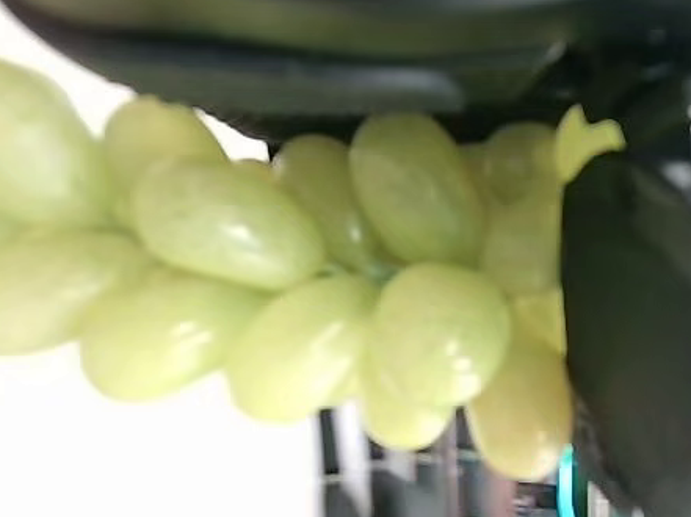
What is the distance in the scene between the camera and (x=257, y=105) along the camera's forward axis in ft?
0.23

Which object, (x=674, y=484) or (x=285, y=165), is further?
(x=285, y=165)

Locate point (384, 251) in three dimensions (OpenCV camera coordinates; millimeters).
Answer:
(7, -1, 88)

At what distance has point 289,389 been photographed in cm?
7.6

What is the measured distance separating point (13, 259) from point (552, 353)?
0.292 feet

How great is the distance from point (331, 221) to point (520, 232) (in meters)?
0.03

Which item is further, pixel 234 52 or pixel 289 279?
pixel 289 279

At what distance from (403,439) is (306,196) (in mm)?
47

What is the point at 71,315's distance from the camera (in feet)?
0.27

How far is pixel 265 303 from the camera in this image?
8.4 cm

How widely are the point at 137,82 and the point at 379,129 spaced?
33mm

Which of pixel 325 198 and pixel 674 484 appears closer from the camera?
pixel 674 484

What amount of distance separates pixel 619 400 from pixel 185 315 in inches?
2.66

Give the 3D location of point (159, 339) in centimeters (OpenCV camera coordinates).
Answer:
(-2.9, 1.3, 7.7)

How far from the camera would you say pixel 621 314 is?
61 millimetres

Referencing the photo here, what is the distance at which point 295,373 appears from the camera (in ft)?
0.25

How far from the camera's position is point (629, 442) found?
6.3 centimetres

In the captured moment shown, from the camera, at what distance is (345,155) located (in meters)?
0.09

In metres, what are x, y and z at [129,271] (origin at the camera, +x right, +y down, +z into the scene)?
(-0.036, 0.002, 0.085)

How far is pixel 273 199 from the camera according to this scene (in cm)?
8.3
